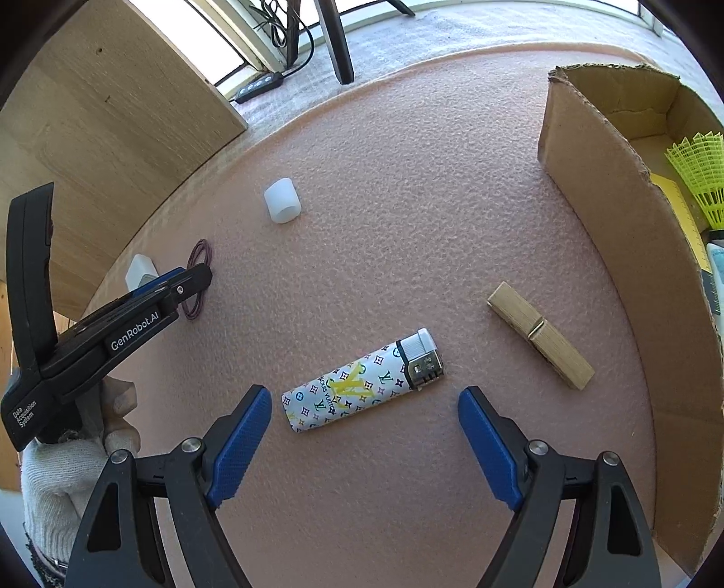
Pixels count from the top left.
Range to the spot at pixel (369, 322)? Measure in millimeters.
139
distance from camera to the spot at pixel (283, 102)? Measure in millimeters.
217
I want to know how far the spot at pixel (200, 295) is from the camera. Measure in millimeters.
189
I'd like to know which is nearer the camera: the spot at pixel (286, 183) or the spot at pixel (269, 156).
spot at pixel (286, 183)
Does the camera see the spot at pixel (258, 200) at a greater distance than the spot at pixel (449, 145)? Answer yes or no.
Yes.
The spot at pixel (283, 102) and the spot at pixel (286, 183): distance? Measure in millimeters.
144
